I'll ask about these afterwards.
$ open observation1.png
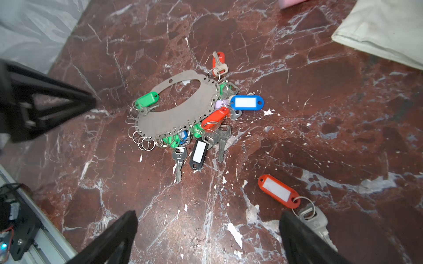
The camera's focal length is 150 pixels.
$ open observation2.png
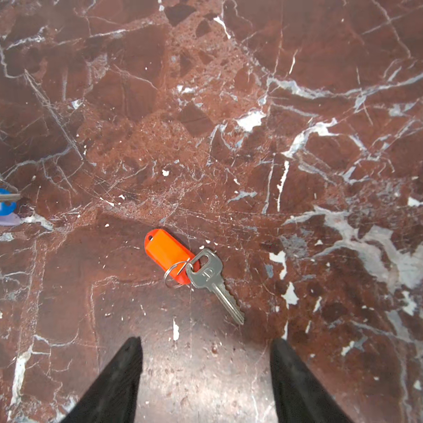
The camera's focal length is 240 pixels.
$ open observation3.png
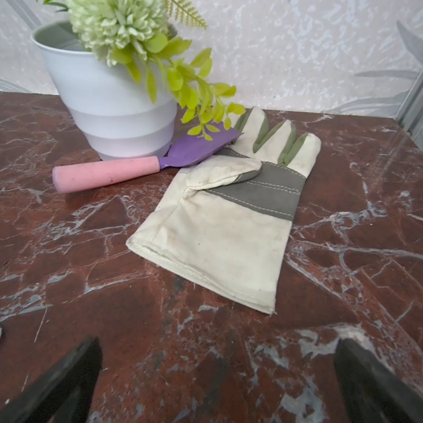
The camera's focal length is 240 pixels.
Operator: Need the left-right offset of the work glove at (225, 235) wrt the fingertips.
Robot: Right by 1.2 cm.
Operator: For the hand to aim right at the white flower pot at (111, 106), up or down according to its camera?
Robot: Up.
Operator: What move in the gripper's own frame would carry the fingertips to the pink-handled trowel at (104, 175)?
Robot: Left by 10.9 cm, up by 1.0 cm, forward by 17.3 cm.
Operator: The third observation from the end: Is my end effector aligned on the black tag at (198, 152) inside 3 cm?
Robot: Nope.
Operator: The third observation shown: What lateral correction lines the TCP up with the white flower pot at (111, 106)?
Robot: Left by 8.9 cm.
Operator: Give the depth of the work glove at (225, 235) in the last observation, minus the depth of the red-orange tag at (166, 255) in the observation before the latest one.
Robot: 3.5 cm.
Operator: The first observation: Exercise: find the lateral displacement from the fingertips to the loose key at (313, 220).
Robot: Right by 12.1 cm.
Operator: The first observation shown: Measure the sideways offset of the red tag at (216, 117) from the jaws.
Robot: Right by 1.8 cm.
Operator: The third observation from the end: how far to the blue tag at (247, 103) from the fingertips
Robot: 16.9 cm.
